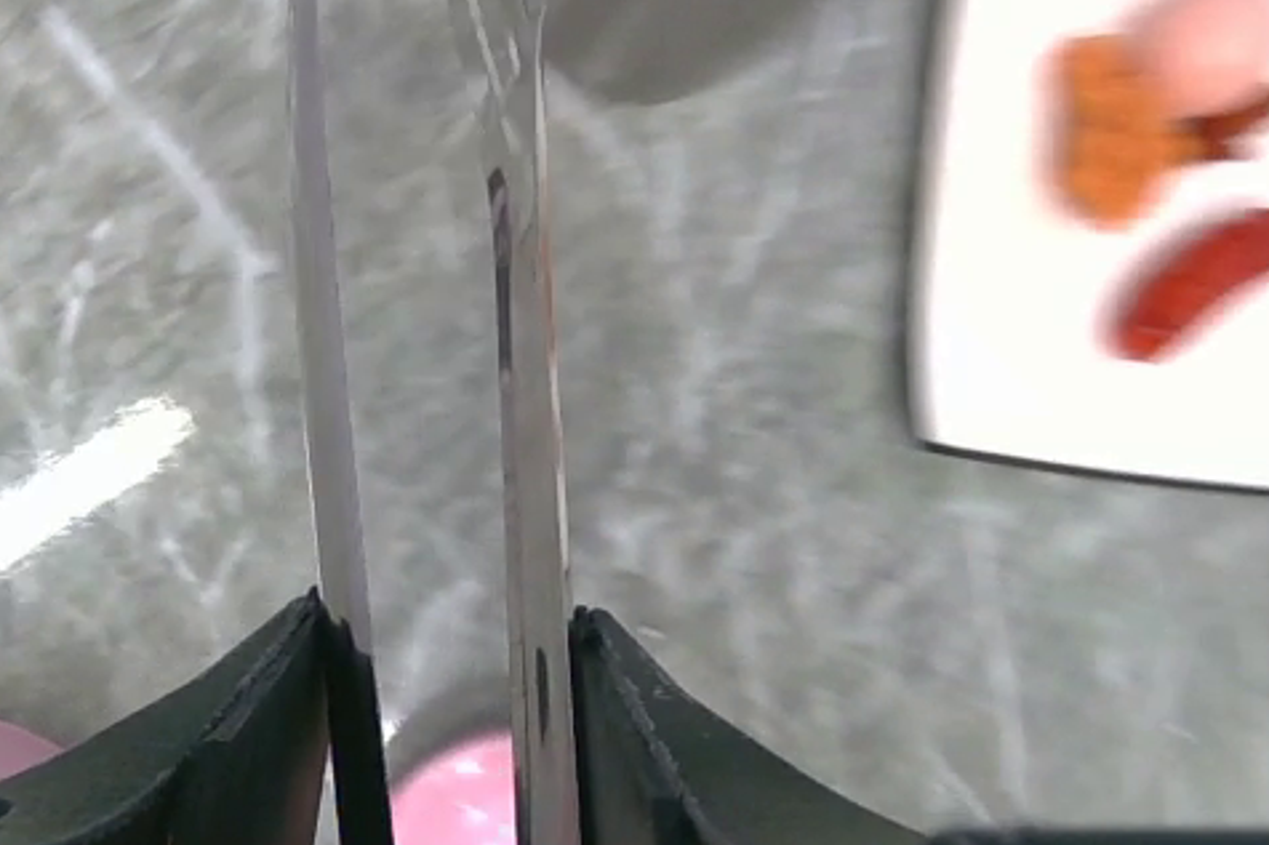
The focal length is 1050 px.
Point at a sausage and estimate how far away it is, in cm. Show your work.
Location: (1206, 270)
Opposite edges: (1186, 239), (1227, 301)
Apparent size = √((1227 − 1186)² + (301 − 239)²) = 74 px
True size ≈ 2.8 cm
Depth = focal length × true size ÷ apparent size = 1050 × 2.8 ÷ 74 = 39.7 cm
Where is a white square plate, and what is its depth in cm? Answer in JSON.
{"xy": [1017, 377], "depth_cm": 38.9}
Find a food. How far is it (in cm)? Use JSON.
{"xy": [1211, 43], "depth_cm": 36.4}
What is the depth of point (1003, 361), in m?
0.39
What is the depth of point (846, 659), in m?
0.40
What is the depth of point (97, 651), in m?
0.34
